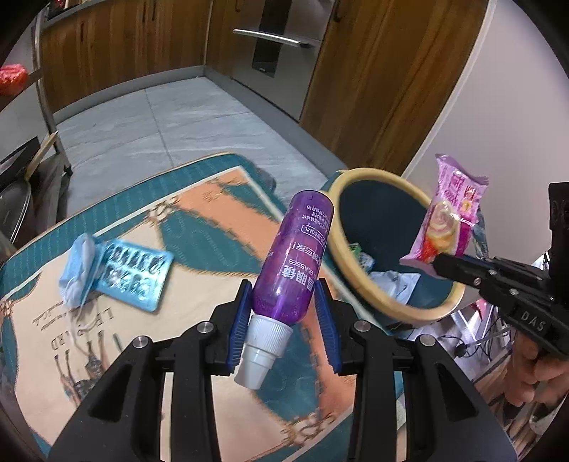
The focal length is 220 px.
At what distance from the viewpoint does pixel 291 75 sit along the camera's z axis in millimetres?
619

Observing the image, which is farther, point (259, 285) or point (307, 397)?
point (307, 397)

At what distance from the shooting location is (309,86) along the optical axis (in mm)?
584

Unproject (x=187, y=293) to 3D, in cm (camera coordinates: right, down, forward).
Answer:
(-9.5, 6.0, 20.0)

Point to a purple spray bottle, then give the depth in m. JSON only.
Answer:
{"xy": [296, 256], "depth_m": 0.113}

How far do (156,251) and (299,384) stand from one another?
200mm

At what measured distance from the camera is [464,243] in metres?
0.12

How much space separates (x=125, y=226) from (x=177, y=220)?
73 mm

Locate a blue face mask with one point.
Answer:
(77,270)

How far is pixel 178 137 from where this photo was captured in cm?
71.7

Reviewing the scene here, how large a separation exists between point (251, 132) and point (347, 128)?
0.41 m

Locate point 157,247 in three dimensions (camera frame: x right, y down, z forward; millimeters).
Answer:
(-141, 16, 220)

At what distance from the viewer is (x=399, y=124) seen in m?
0.42

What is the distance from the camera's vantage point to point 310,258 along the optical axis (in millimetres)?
116

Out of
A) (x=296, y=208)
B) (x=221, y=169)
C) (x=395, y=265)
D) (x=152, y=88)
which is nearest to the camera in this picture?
(x=296, y=208)

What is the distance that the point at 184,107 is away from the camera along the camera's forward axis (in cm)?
87.3

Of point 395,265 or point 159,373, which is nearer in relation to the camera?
point 159,373

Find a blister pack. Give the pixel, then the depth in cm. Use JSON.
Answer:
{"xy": [132, 274], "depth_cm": 18.7}

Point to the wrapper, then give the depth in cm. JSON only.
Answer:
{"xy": [452, 217], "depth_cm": 12.6}

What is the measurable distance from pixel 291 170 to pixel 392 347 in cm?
69.0

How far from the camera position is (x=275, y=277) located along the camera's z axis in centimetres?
10.7
